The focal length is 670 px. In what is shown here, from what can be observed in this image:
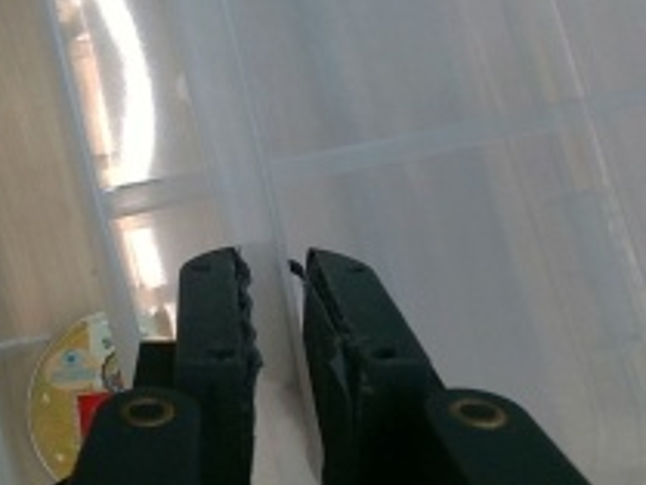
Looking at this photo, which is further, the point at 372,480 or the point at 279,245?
the point at 279,245

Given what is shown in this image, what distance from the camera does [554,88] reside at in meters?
0.195

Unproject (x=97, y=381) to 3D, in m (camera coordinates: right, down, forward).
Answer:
(-0.079, 0.049, 0.225)

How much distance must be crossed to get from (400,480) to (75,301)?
0.201m

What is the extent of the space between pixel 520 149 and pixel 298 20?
0.067 m

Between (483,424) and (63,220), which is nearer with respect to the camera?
(483,424)

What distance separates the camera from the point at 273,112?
6.58 inches

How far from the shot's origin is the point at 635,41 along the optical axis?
20.8 centimetres

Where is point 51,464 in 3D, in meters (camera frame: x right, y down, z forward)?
(-0.092, 0.076, 0.215)

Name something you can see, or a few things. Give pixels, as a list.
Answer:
- small round tin [75, 409]

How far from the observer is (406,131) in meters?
0.176

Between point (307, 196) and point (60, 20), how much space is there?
3.03 inches

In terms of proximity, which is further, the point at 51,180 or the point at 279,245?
the point at 51,180

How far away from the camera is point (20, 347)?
238 mm

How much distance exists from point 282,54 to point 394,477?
121mm

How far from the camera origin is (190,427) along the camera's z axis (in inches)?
2.63

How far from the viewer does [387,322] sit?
0.088 meters

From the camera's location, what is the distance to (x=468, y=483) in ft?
0.209
